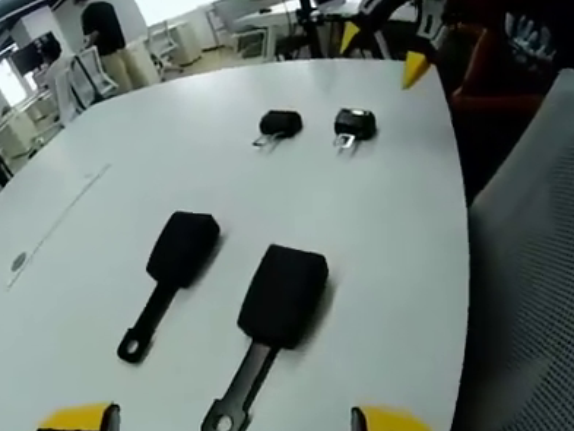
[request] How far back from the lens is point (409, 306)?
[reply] 8.6 in
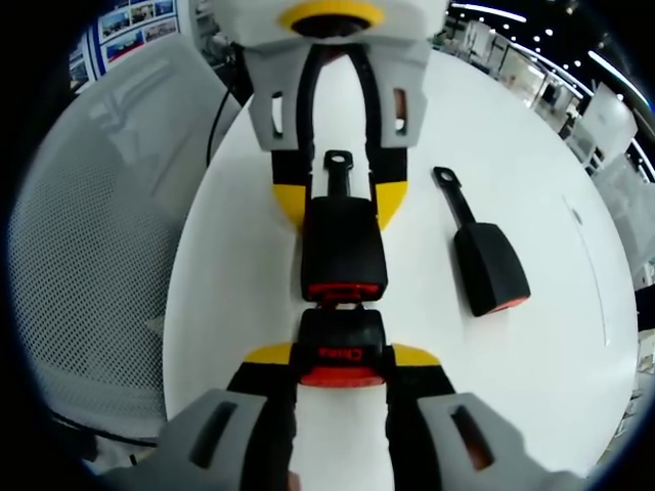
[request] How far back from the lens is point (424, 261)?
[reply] 6.2 in
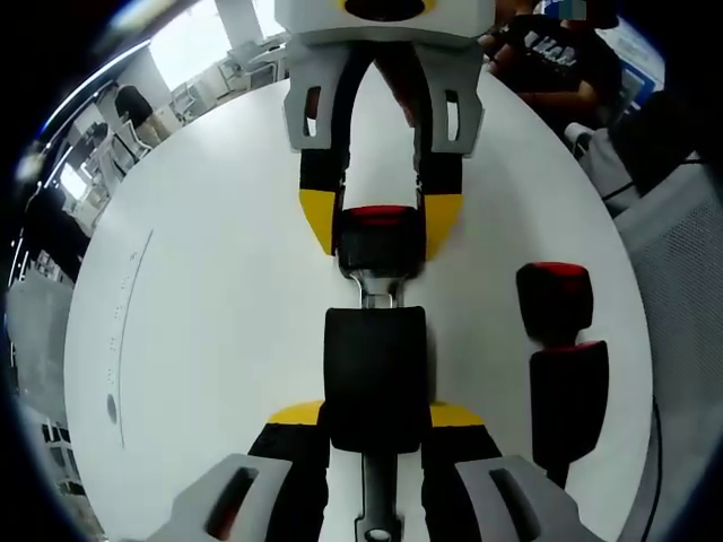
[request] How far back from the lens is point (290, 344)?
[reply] 5.8 in
